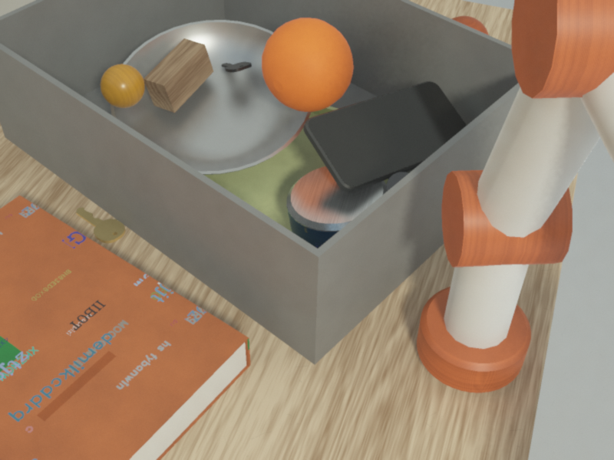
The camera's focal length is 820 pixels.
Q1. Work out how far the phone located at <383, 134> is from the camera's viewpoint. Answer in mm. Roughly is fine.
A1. 700

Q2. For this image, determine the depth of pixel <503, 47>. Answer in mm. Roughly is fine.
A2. 712

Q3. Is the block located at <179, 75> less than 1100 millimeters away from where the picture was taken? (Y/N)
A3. Y

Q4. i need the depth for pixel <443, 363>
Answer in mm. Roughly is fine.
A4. 590

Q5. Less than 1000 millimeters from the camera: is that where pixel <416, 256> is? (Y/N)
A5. Y

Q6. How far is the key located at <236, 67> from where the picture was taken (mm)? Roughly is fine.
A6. 779

